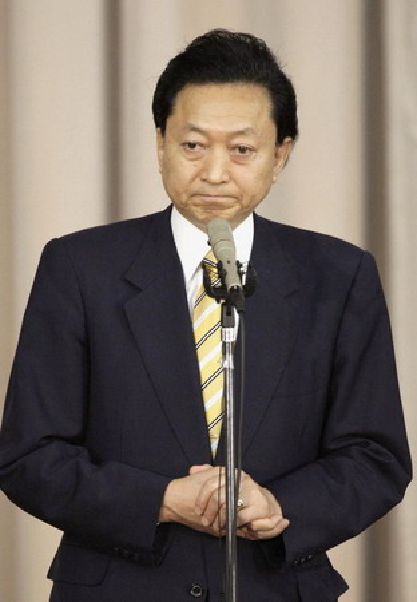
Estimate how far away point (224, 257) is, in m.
7.07
